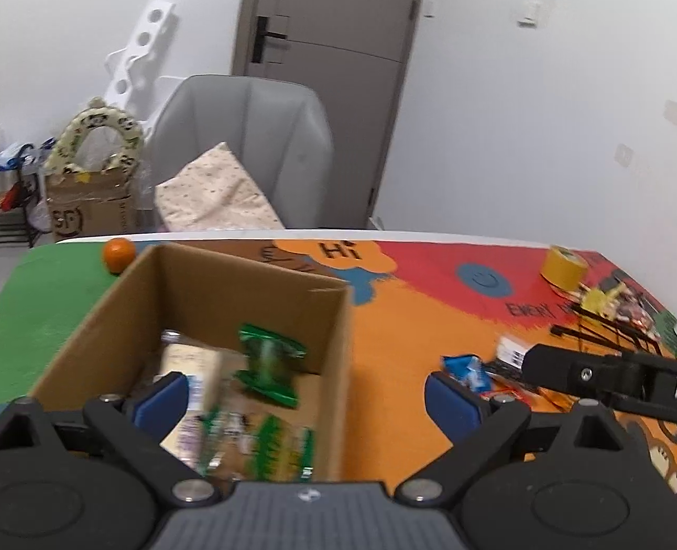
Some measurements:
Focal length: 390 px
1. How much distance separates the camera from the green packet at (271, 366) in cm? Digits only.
28.7
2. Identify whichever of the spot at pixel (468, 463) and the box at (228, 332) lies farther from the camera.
box at (228, 332)
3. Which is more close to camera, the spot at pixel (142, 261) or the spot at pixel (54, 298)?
spot at pixel (142, 261)
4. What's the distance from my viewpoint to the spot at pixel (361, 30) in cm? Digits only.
168.5
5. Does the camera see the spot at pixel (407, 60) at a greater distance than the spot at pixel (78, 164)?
Yes
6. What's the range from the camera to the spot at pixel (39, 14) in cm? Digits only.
108.8
